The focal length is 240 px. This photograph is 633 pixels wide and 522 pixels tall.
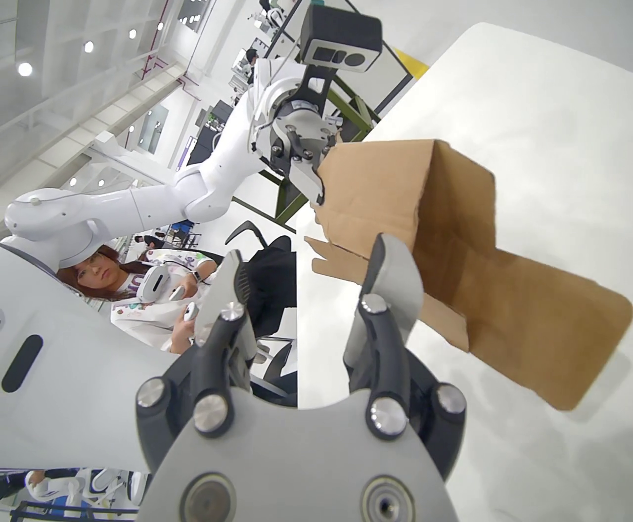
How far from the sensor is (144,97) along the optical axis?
5227 mm

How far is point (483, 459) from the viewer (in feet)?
0.636

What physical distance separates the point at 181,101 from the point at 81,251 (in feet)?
22.500

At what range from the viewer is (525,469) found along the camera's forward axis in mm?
167

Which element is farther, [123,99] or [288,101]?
[123,99]

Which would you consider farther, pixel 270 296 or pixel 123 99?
pixel 123 99

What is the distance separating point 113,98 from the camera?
497.4cm

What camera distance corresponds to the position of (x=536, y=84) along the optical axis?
27.8 centimetres

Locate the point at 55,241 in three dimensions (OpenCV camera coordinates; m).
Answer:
(-0.442, -0.009, 0.376)

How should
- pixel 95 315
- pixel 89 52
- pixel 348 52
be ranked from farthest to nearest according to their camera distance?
pixel 89 52 > pixel 95 315 > pixel 348 52

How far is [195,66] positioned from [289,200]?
623.9cm

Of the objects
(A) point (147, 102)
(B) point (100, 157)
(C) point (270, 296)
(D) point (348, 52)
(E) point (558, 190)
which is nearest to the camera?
(D) point (348, 52)

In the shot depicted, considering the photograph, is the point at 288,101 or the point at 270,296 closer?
the point at 288,101

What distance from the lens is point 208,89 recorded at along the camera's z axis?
562.0cm

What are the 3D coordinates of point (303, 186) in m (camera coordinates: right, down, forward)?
(-0.008, -0.059, 0.226)

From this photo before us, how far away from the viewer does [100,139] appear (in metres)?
4.483

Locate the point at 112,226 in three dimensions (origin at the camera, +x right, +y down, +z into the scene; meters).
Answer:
(-0.390, -0.042, 0.443)

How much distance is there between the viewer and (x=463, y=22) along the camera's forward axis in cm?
106.0

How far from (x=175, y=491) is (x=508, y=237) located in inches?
12.98

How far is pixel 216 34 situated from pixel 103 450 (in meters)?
6.684

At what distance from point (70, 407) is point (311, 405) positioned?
35.0cm

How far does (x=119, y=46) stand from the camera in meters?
4.380

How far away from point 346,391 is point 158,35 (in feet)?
25.339
